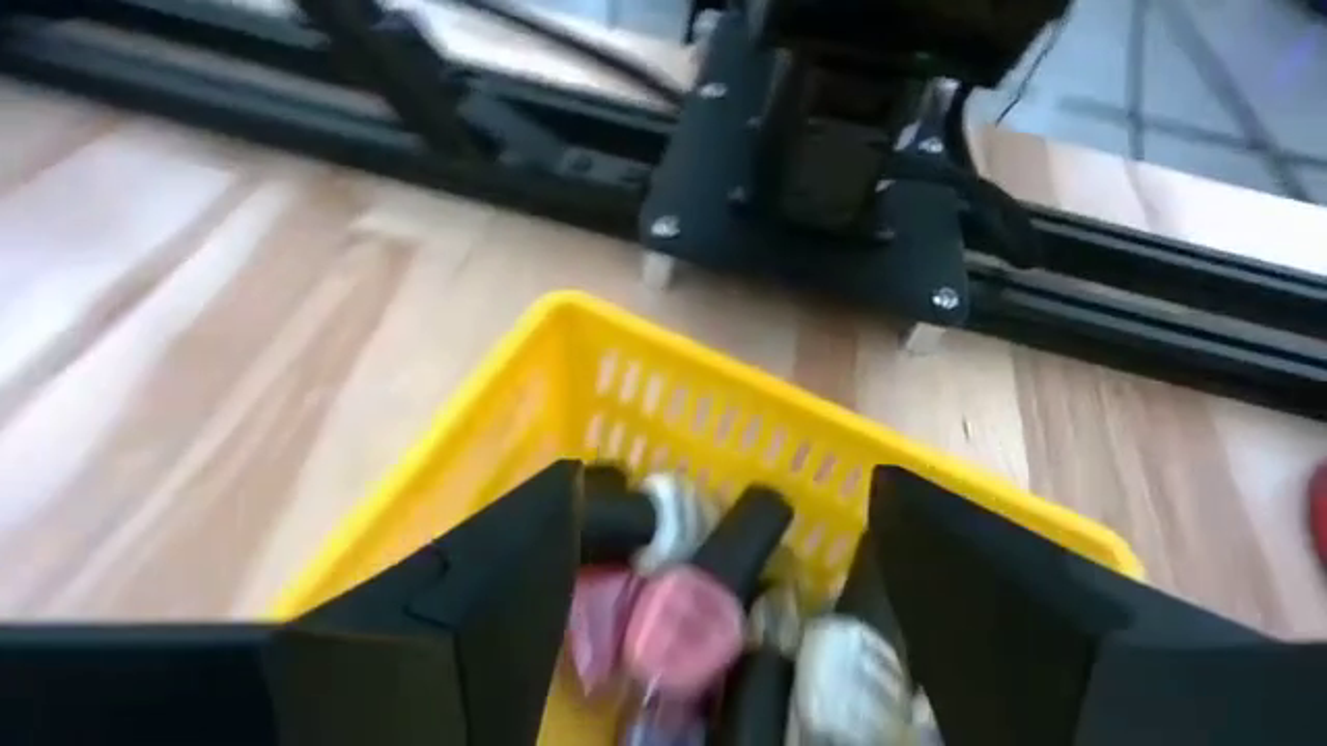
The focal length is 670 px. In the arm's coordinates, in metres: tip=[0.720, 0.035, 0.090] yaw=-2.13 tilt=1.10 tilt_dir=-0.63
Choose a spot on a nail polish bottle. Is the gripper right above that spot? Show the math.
Nail polish bottle: at (689, 614)
Going straight down, the gripper lands at: (678, 621)
Gap right in the image ≈ 0.003 m
Gap up in the image ≈ 0.002 m
Image right, in the arm's axes = (cos(yaw), sin(yaw)) = (cos(-2.13), sin(-2.13)) = (-0.531, -0.848)
Image up, in the arm's axes = (-sin(yaw), cos(yaw)) = (0.848, -0.531)
Move = gap right × image right + gap up × image up = 0.003 × (-0.531, -0.848) + 0.002 × (0.848, -0.531) = (0.000, -0.004) m
New position = tip + move = (0.720, 0.035) + (0.000, -0.004) = (0.720, 0.031) m
Length of the move = √(0.000² + (-0.004)²) = 0.004 m
Lined up (within 0.02 m)? 0.004 < 0.02, so yes
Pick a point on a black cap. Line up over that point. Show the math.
Black cap: at (735, 552)
Going straight down, the gripper lands at: (678, 621)
Gap right in the image ≈ 0.014 m
Gap up in the image ≈ 0.018 m
Image right, in the arm's axes = (cos(yaw), sin(yaw)) = (cos(-2.13), sin(-2.13)) = (-0.531, -0.848)
Image up, in the arm's axes = (-sin(yaw), cos(yaw)) = (0.848, -0.531)
Move = gap right × image right + gap up × image up = 0.014 × (-0.531, -0.848) + 0.018 × (0.848, -0.531) = (0.008, -0.021) m
New position = tip + move = (0.720, 0.035) + (0.008, -0.021) = (0.728, 0.014) m
Length of the move = √(0.008² + (-0.021)²) = 0.022 m
Lined up before the move (within 0.02 m)? 0.022 ≥ 0.02, so no
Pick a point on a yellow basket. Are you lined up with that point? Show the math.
Yellow basket: at (596, 386)
Going straight down, the gripper lands at: (678, 621)
Gap right in the image ≈ -0.023 m
Gap up in the image ≈ 0.065 m
Image right, in the arm's axes = (cos(yaw), sin(yaw)) = (cos(-2.13), sin(-2.13)) = (-0.531, -0.848)
Image up, in the arm's axes = (-sin(yaw), cos(yaw)) = (0.848, -0.531)
Move = gap right × image right + gap up × image up = -0.023 × (-0.531, -0.848) + 0.065 × (0.848, -0.531) = (0.067, -0.015) m
New position = tip + move = (0.720, 0.035) + (0.067, -0.015) = (0.787, 0.020) m
Length of the move = √(0.067² + (-0.015)²) = 0.069 m
Lined up (within 0.02 m)? 0.069 ≥ 0.02, so no
